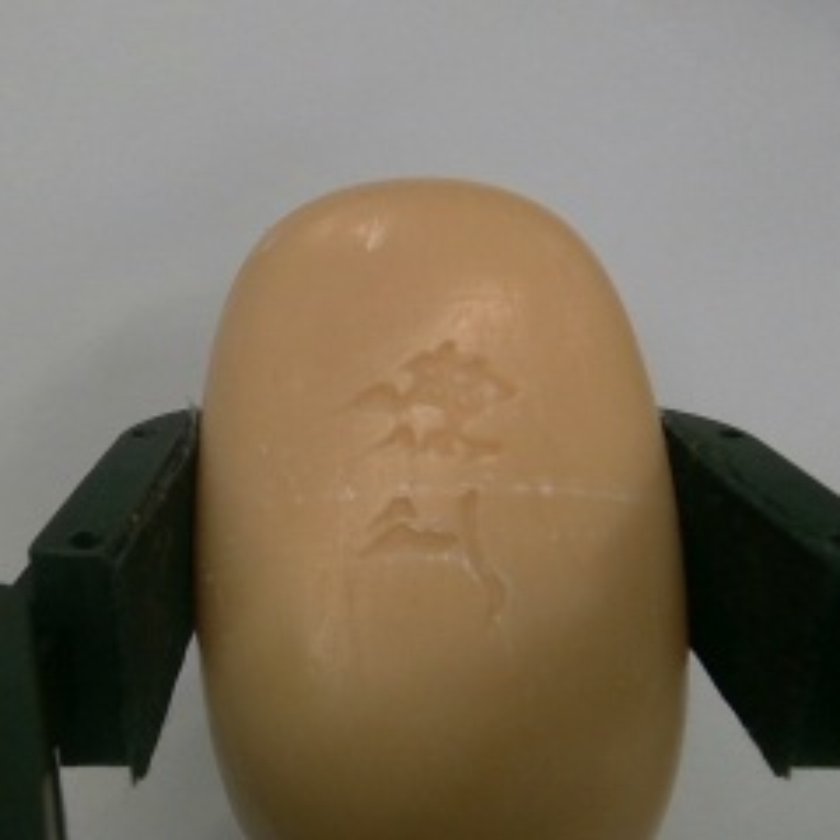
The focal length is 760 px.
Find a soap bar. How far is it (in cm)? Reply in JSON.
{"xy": [442, 610], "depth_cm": 7.4}
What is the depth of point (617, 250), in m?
0.193
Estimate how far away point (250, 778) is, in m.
0.077
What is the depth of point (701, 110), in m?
0.214
